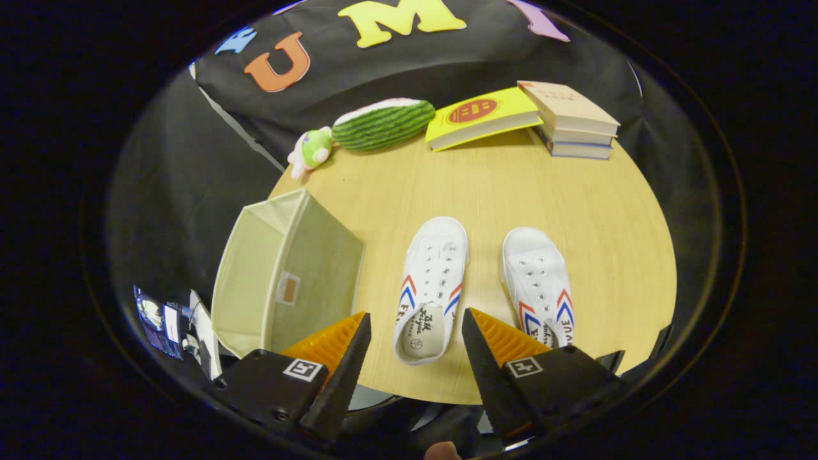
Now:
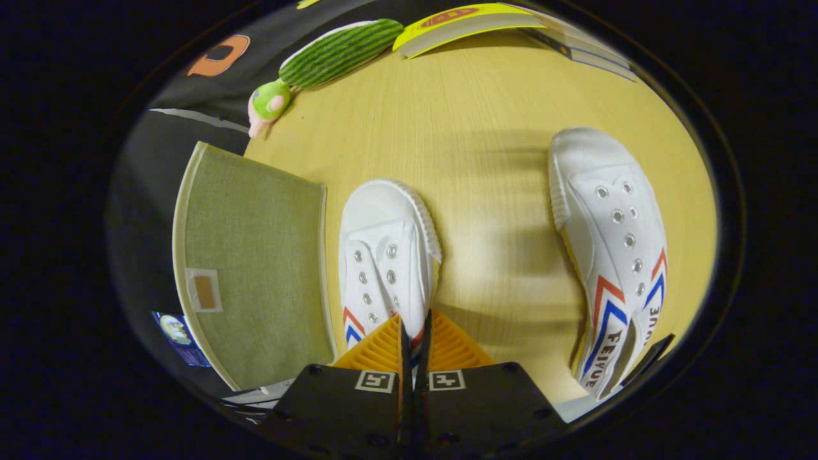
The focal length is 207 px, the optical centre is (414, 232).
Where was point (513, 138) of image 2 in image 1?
[492, 235]
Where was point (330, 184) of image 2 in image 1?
[369, 243]
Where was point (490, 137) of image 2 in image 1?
[478, 233]
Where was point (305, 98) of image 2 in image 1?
[345, 157]
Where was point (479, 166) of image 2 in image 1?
[468, 251]
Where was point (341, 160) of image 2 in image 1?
[379, 229]
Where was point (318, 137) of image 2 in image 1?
[359, 204]
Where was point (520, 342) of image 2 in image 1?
hidden
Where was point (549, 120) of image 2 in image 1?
[518, 221]
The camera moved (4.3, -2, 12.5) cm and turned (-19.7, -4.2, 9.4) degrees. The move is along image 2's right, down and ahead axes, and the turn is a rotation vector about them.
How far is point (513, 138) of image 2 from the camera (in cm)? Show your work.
In image 1: (492, 235)
Lens distortion: too large to triangulate
Depth ≈ 15.4 cm
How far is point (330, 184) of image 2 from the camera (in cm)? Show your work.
In image 1: (369, 243)
Lens distortion: too large to triangulate
Depth ≈ 23.1 cm
